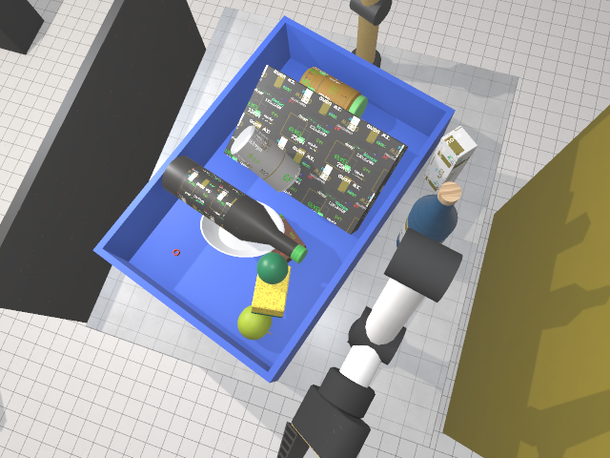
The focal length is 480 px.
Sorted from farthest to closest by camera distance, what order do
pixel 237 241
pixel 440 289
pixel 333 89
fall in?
1. pixel 333 89
2. pixel 237 241
3. pixel 440 289

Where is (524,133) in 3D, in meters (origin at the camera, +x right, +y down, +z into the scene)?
(0.874, -0.381, 1.907)

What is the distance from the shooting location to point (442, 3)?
2096 millimetres

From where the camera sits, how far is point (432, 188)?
0.991 meters

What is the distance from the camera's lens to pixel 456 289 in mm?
933

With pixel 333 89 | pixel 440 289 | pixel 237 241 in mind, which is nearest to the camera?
pixel 440 289

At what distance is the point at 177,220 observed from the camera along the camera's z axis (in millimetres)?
1002

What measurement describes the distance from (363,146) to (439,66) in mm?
337

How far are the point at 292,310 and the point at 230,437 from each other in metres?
0.945

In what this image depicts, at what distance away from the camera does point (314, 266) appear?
0.959 metres

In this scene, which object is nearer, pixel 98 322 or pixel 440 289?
pixel 440 289

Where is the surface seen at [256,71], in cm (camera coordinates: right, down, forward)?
(-10.0, -32.7, 99.4)

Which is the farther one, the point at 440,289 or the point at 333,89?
the point at 333,89

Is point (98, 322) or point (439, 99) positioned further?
point (439, 99)

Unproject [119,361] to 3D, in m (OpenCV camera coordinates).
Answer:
(-0.678, 0.483, 1.753)

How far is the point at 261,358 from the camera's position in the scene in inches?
36.06

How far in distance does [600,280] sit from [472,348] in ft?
2.503

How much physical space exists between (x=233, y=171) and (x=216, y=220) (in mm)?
192

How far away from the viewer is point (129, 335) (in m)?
0.945

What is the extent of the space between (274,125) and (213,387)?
44.06 inches

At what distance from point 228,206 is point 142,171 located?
1.579 ft

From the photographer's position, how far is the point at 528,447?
0.954m

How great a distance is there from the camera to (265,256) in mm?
845
